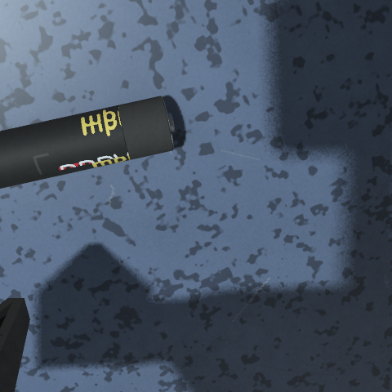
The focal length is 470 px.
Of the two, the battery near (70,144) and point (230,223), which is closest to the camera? The battery near (70,144)
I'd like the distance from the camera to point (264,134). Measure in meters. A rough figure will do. 0.13 meters
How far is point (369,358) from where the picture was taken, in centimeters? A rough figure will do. 17 centimeters
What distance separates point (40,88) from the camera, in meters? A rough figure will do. 0.12 meters
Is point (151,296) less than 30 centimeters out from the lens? Yes
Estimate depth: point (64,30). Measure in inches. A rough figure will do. 5 inches
